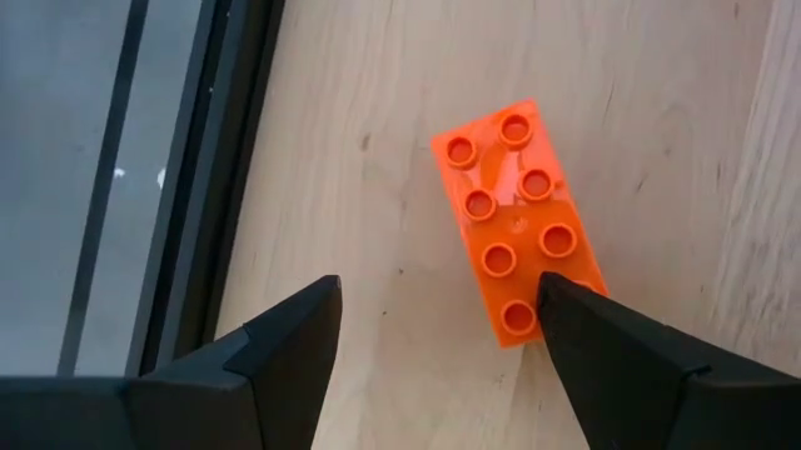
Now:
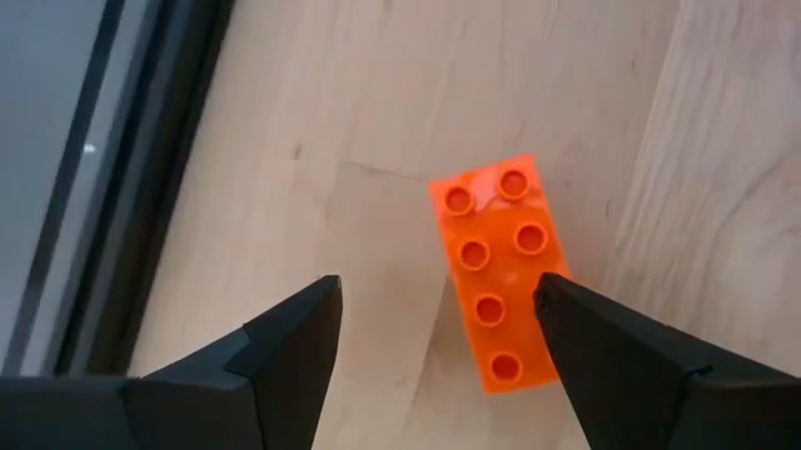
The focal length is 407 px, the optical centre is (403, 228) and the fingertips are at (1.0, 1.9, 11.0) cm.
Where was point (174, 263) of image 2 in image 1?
[244, 265]
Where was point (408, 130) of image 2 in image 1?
[484, 106]
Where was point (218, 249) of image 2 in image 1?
[288, 249]
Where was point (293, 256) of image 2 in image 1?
[369, 252]
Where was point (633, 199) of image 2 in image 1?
[749, 162]
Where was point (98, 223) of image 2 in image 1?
[169, 224]
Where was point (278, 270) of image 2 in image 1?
[353, 267]
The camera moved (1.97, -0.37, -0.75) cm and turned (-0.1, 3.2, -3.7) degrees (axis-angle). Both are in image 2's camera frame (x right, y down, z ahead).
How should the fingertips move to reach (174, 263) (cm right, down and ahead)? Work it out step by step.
In image 1: (244, 265)
Lens distortion: small
With the camera's turn undone = (244, 265) rotated by (0.1, -3.2, 3.7) degrees = (215, 254)
Disparity in x = 215 − 174 = 41 px
Pixels from centre = 215 − 403 = -188 px
Depth = (focal length × move right − pixels from centre × move ahead) ÷ disparity = (407 × 1.97 − (-188) × (-0.75)) ÷ 41 = (801.79 − 141) ÷ 41 = 660.79 ÷ 41 = 16.1 cm
Right of the camera = (x − centre x) × depth ÷ focal length = (174 − 403) × 16.1 ÷ 407 = -9.1 cm
Down from the camera = (y − centre y) × depth ÷ focal length = (263 − 228) × 16.1 ÷ 407 = 1.4 cm
Offset = (right, down, depth) − fingertips = (-9.1, 1.4, 16.1) − (1.0, 1.9, 11.0) = (-10.1, -0.5, 5.1) cm
Between the fingers? no
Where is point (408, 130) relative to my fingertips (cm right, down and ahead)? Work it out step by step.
In image 1: (484, 106)
Lens distortion: small
With the camera's turn undone = (484, 106) rotated by (0.1, -3.2, 3.7) degrees = (468, 111)
Disparity in x = 468 − 408 = 60 px
Pixels from centre = 468 − 403 = 65 px
Depth = (focal length × move right − pixels from centre × move ahead) ÷ disparity = (407 × 1.97 − 65 × (-0.75)) ÷ 60 = (801.79 − (-48.75)) ÷ 60 = 850.54 ÷ 60 = 14.2 cm
Right of the camera = (x − centre x) × depth ÷ focal length = (408 − 403) × 14.2 ÷ 407 = 0.2 cm
Down from the camera = (y − centre y) × depth ÷ focal length = (130 − 228) × 14.2 ÷ 407 = -3.4 cm
Offset = (right, down, depth) − fingertips = (0.2, -3.4, 14.2) − (1.0, 1.9, 11.0) = (-0.8, -5.3, 3.2) cm
Between the fingers? no
